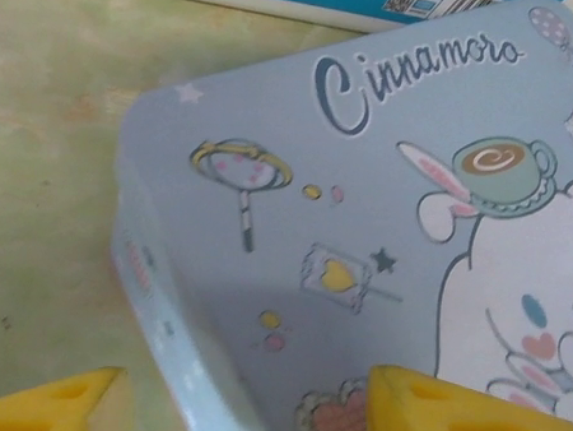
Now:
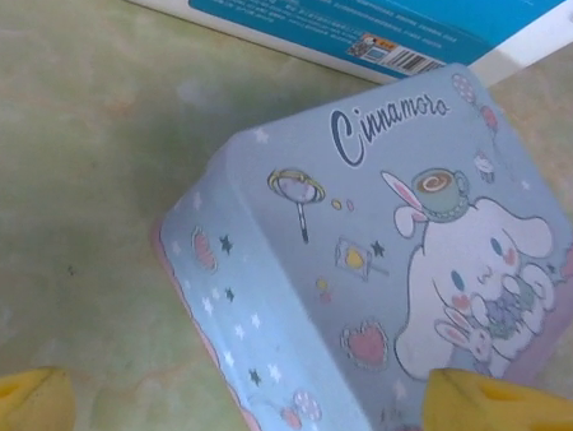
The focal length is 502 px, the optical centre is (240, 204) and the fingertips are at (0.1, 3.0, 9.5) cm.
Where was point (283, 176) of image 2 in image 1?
[220, 151]
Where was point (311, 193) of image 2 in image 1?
[267, 175]
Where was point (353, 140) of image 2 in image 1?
[351, 99]
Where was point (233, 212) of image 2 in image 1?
[140, 206]
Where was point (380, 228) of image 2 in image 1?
[390, 229]
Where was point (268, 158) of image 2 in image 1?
[195, 125]
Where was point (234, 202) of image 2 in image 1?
[136, 190]
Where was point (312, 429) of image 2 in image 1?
out of view
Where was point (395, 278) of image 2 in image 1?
[414, 308]
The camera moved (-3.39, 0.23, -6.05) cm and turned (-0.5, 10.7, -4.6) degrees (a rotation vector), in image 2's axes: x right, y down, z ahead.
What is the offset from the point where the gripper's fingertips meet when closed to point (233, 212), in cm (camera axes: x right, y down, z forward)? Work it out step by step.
Match in image 1: (140, 206)
Lens distortion: small
With the camera's turn undone = (140, 206) rotated by (0.5, -10.7, 4.6) degrees = (38, 189)
Parallax in x = 38 − 233 = -195 px
Pixels from centre = 38 − 240 = -202 px
Depth = (focal length × move right − pixels from centre × move ahead) / parallax = (502 × (-3.39) − (-202) × (-6.05)) / (-195) = (-1701.78 − 1222.1) / (-195) = -2923.88 / (-195) = 15.0 cm
Right of the camera = (x − centre x) × depth / focal length = (233 − 240) × 15.0 / 502 = -0.2 cm
Down from the camera = (y − centre y) × depth / focal length = (212 − 204) × 15.0 / 502 = 0.2 cm
Offset = (right, down, depth) − fingertips = (-0.2, 0.2, 15.0) − (0.1, 3.0, 9.5) = (-0.3, -2.8, 5.5) cm
Between the fingers? no
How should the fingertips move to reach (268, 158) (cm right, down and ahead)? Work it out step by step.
Match in image 1: (195, 125)
Lens distortion: small
With the camera's turn undone = (195, 125) rotated by (0.5, -10.7, 4.6) degrees = (105, 110)
Parallax in x = 105 − 268 = -163 px
Pixels from centre = 105 − 240 = -135 px
Depth = (focal length × move right − pixels from centre × move ahead) / parallax = (502 × (-3.39) − (-135) × (-6.05)) / (-163) = (-1701.78 − 816.75) / (-163) = -2518.53 / (-163) = 15.5 cm
Right of the camera = (x − centre x) × depth / focal length = (268 − 240) × 15.5 / 502 = 0.9 cm
Down from the camera = (y − centre y) × depth / focal length = (158 − 204) × 15.5 / 502 = -1.4 cm
Offset = (right, down, depth) − fingertips = (0.9, -1.4, 15.5) − (0.1, 3.0, 9.5) = (0.8, -4.4, 6.0) cm
Between the fingers? no
